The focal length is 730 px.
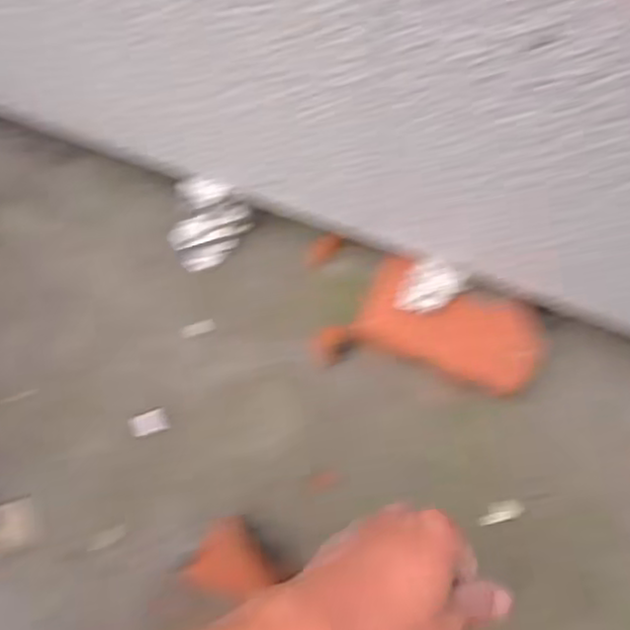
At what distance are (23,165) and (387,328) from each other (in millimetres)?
364

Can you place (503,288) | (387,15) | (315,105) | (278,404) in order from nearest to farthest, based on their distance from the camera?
(387,15)
(315,105)
(503,288)
(278,404)

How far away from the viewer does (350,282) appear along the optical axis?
609 mm

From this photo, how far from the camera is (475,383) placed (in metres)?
0.56

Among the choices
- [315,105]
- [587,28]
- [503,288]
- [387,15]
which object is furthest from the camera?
[503,288]

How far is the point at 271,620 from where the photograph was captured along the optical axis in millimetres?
335

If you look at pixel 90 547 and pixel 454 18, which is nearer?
pixel 454 18

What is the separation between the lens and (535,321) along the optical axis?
1.806 ft

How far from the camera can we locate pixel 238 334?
61.8cm

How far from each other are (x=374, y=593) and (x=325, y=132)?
0.862ft

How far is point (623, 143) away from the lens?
347 mm

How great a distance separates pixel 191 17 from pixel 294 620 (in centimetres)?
31.0

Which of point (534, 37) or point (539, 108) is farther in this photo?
point (539, 108)

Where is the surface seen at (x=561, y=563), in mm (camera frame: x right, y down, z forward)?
(187, 188, 564)

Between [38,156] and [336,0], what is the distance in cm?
41.2

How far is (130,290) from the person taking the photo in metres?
0.63

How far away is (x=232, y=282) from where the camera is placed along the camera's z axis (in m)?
0.63

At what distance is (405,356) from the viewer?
1.874 ft

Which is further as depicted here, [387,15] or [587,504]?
[587,504]

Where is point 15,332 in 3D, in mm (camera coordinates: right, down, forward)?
(-262, 16, 629)

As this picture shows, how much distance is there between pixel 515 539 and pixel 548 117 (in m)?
0.35

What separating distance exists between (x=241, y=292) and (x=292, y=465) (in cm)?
15.2

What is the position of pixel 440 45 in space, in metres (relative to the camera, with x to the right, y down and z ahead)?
(0.058, -0.125, 0.335)
